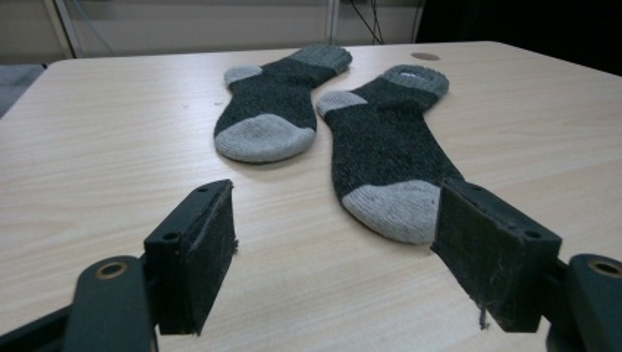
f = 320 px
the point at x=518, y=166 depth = 300 mm
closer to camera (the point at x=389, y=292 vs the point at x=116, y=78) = The point at x=389, y=292
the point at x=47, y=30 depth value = 881 mm
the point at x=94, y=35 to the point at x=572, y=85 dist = 1370 mm
